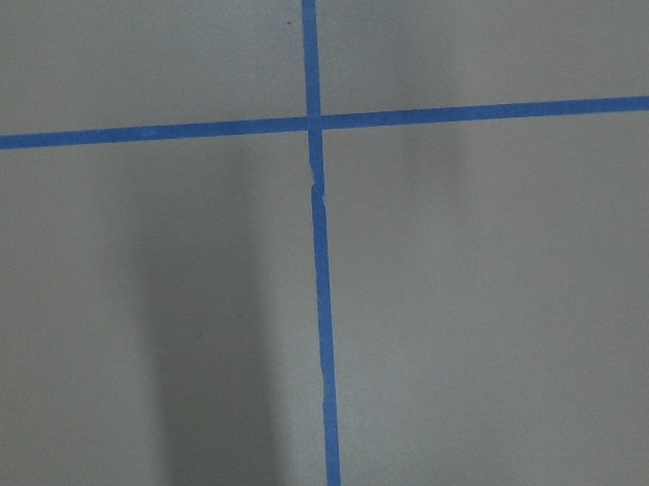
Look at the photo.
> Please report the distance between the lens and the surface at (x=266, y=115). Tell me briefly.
The surface at (x=266, y=115) is at a depth of 0.34 m.
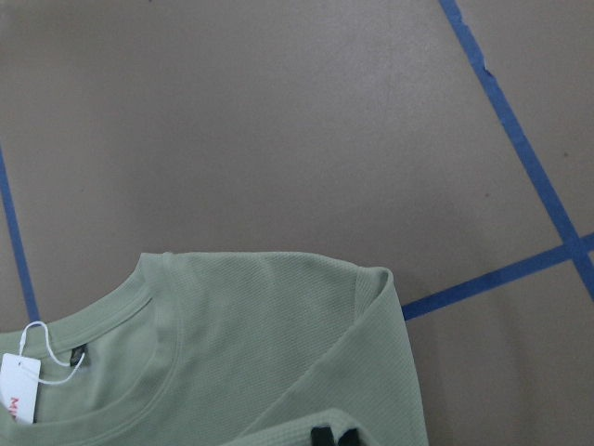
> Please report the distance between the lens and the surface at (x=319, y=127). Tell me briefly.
The surface at (x=319, y=127) is at a depth of 0.32 m.
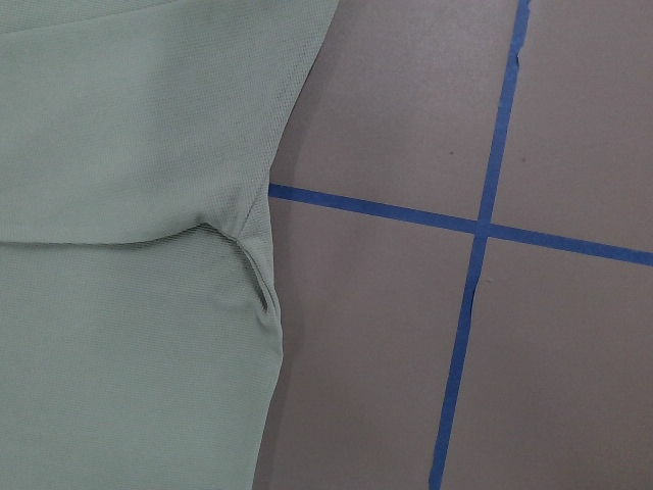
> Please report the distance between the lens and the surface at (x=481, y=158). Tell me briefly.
The surface at (x=481, y=158) is at a depth of 0.36 m.
